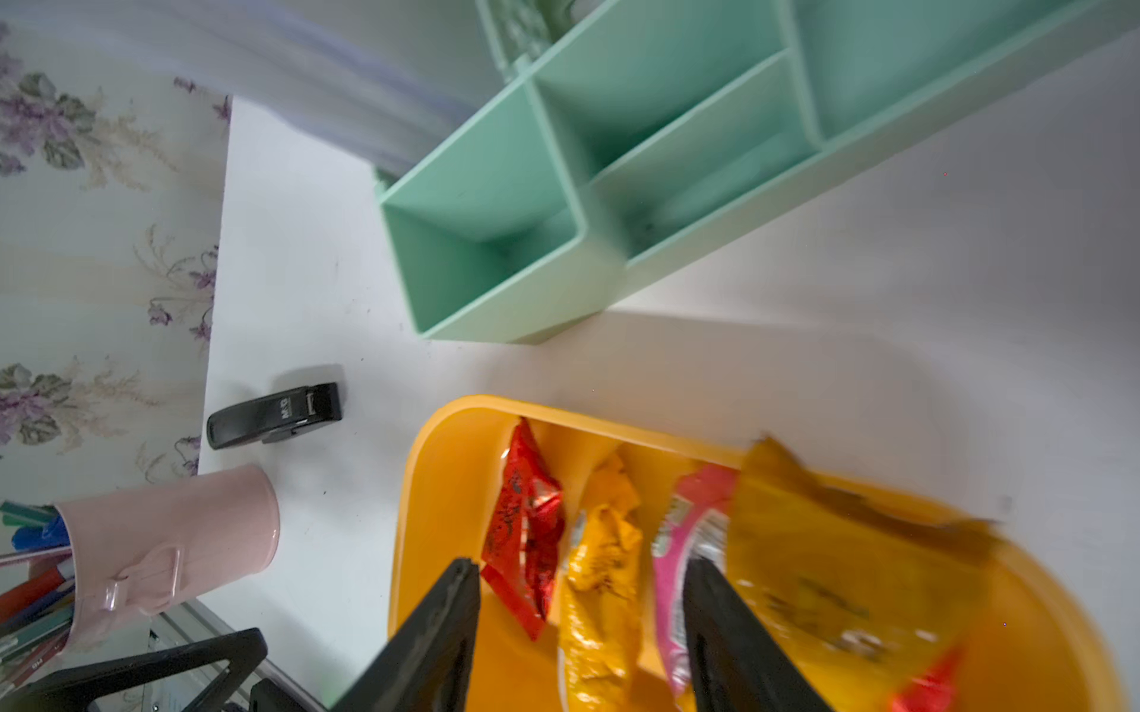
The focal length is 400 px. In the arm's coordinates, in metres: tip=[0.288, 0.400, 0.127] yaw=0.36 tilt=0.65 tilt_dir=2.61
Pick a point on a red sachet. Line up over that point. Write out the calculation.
Red sachet: at (528, 520)
Going straight down, the gripper lands at: (670, 470)
Gap right in the image ≈ -0.059 m
Gap up in the image ≈ -0.021 m
Image right, in the arm's axes = (cos(yaw), sin(yaw)) = (cos(0.36), sin(0.36)) = (0.936, 0.352)
Image up, in the arm's axes = (-sin(yaw), cos(yaw)) = (-0.352, 0.936)
Move = gap right × image right + gap up × image up = -0.059 × (0.936, 0.352) + (-0.021) × (-0.352, 0.936) = (-0.048, -0.040) m
New position = tip + move = (0.288, 0.400) + (-0.048, -0.040) = (0.240, 0.360) m
Distance to move = √((-0.048)² + (-0.040)²) = 0.062 m
Lined up already (within 0.02 m)? 0.062 ≥ 0.02, so no
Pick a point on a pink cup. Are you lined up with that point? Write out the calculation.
Pink cup: at (164, 542)
Going straight down, the gripper lands at: (670, 470)
Gap right in the image ≈ -0.340 m
Gap up in the image ≈ -0.072 m
Image right, in the arm's axes = (cos(yaw), sin(yaw)) = (cos(0.36), sin(0.36)) = (0.936, 0.352)
Image up, in the arm's axes = (-sin(yaw), cos(yaw)) = (-0.352, 0.936)
Move = gap right × image right + gap up × image up = -0.340 × (0.936, 0.352) + (-0.072) × (-0.352, 0.936) = (-0.293, -0.187) m
New position = tip + move = (0.288, 0.400) + (-0.293, -0.187) = (-0.005, 0.213) m
Distance to move = √((-0.293)² + (-0.187)²) = 0.348 m
Lined up (within 0.02 m)? 0.348 ≥ 0.02, so no
